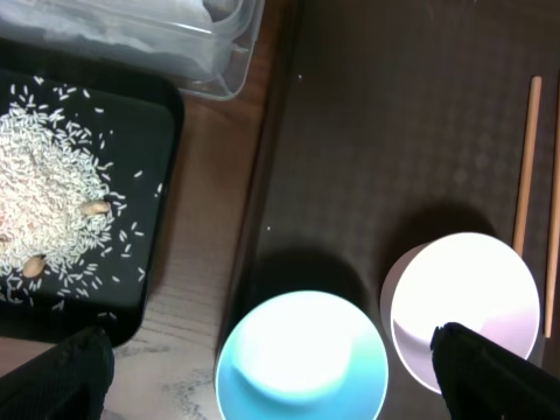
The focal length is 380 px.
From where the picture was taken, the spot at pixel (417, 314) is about 12.5 in away.
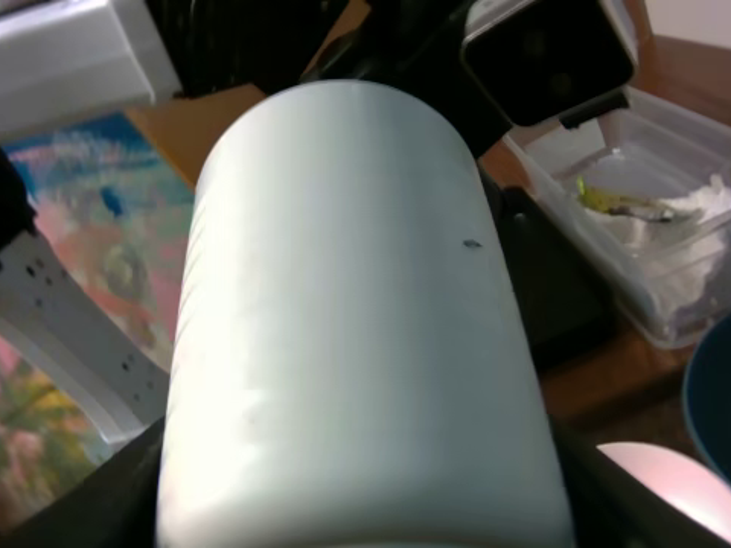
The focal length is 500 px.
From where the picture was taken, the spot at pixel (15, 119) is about 9.5 in away.
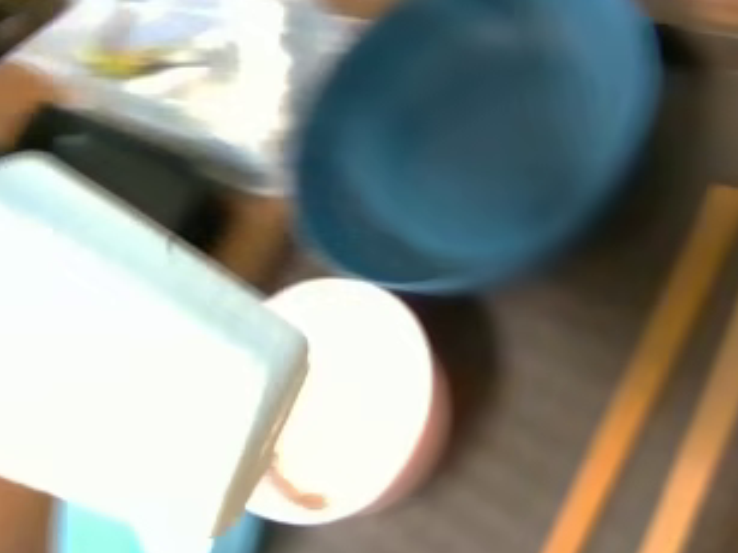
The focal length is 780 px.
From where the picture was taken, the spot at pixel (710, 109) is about 14.9 in away.
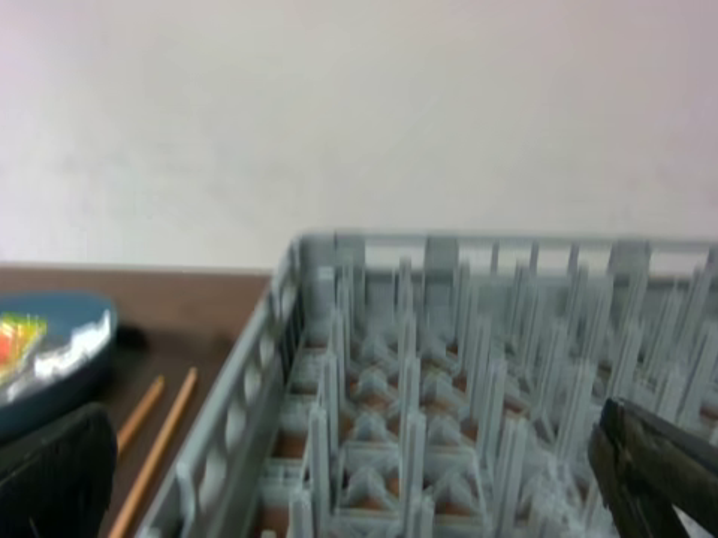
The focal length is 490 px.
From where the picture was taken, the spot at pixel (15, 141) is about 23.5 in away.
